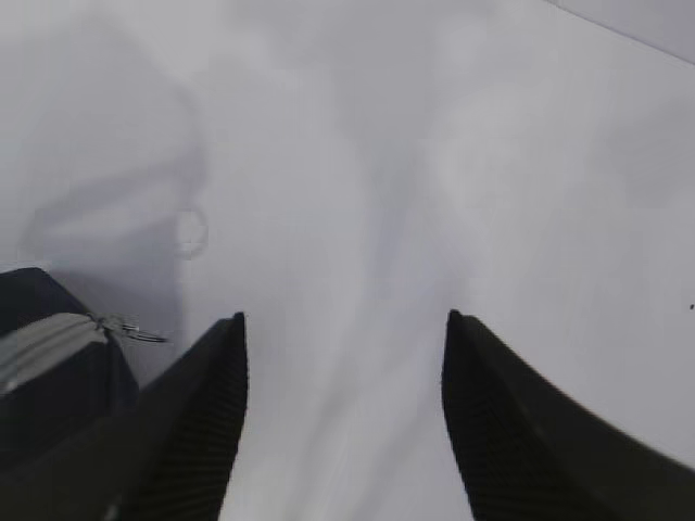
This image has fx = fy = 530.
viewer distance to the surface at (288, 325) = 33 centimetres
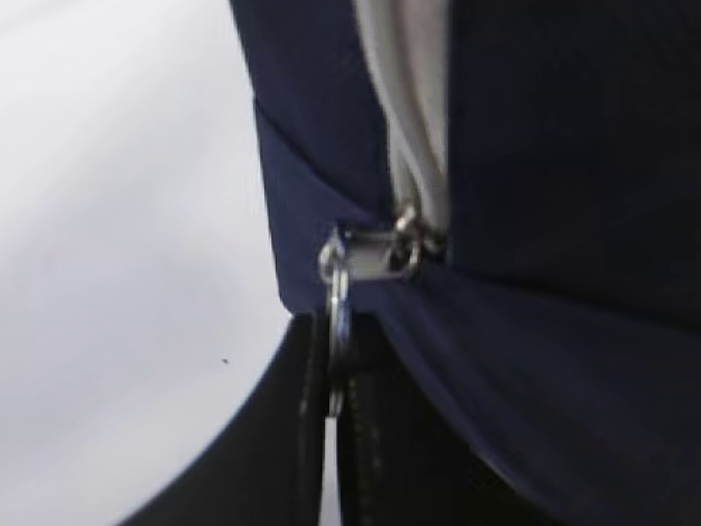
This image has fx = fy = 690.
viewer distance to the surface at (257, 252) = 24 centimetres
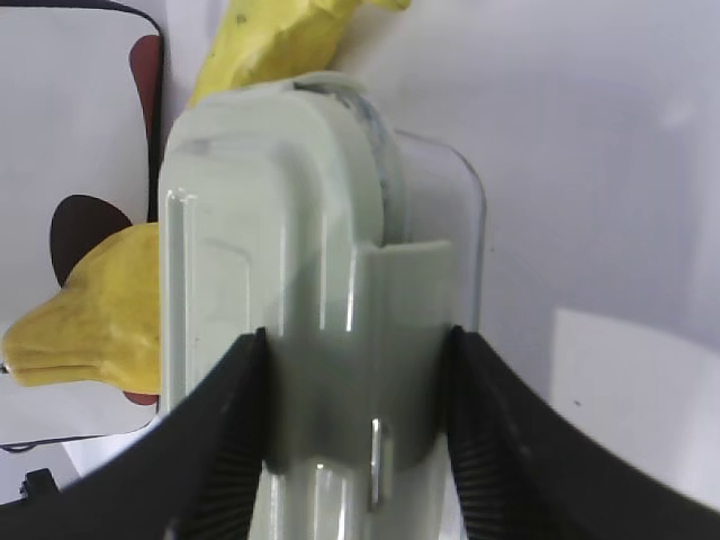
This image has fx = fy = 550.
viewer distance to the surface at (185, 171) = 14 centimetres
